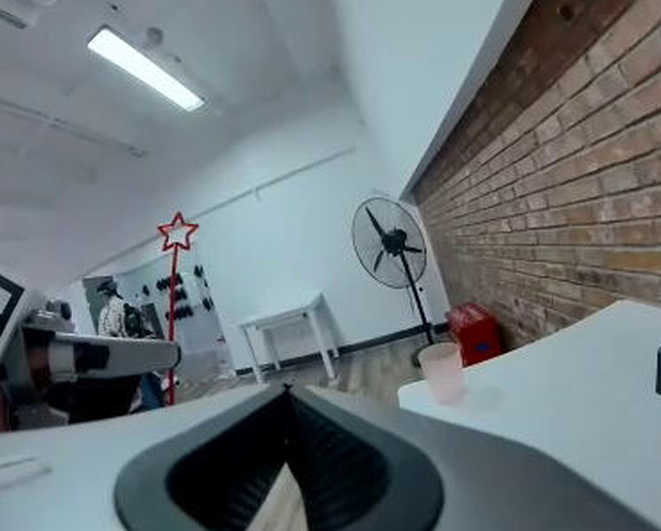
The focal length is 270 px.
- Not the pixel distance, the real one: how far is pixel [425, 67] from pixel [348, 252] in feet?
- The distance is about 6.9 ft.
- Not the pixel distance, the real one: how far is pixel [382, 293] from pixel [115, 162] in feet?
- The distance is about 14.1 ft.
- Not the pixel distance, the real one: how far is pixel [416, 320] from pixel [138, 130] in feet?
- The distance is about 13.4 ft.
- How far is pixel [115, 162] from me, looking through this camera in feet?
- About 10.6 ft.
- Along the viewing direction, how far away is pixel [425, 67] in feet?
- About 2.8 ft from the camera.
- How far away from the viewer does pixel [206, 108] sit in feet?
- Approximately 9.2 ft.
- distance from camera to pixel [138, 130] in feet?
- It's about 8.8 ft away.
